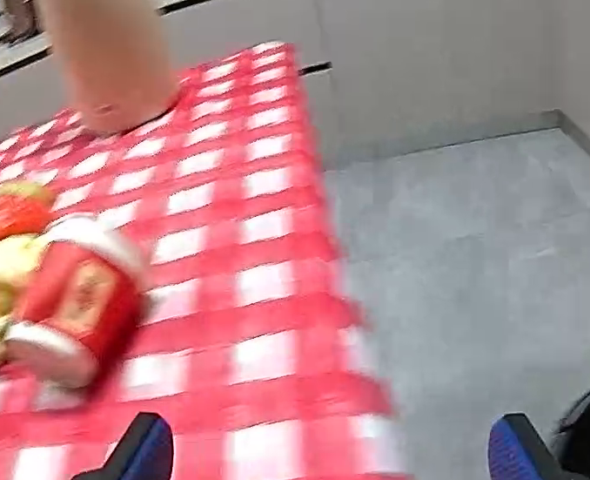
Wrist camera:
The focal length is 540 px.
(1) Estimate depth: pixel (42, 307).
[A] 16.0 cm [B] 25.9 cm
Solution: [B] 25.9 cm
(2) How far do you reckon pixel (43, 424) is from pixel (272, 181)?
[A] 23.3 cm [B] 49.7 cm
Solution: [A] 23.3 cm
(3) Report the depth value at pixel (272, 181).
[A] 9.4 cm [B] 19.3 cm [C] 39.6 cm [D] 4.6 cm
Solution: [C] 39.6 cm
(4) What distance separates pixel (43, 424) from the camera?
[A] 15.7 cm [B] 5.7 cm [C] 9.5 cm [D] 26.1 cm
Solution: [D] 26.1 cm
(5) does pixel (9, 341) exceed 10 cm in distance from the camera
[A] No [B] Yes
Solution: [B] Yes
(6) When you look at this picture and think about how far things are from the camera, which would you say is nearer, pixel (418, 75) or pixel (391, 304)?
[A] pixel (391, 304) [B] pixel (418, 75)
Solution: [A] pixel (391, 304)
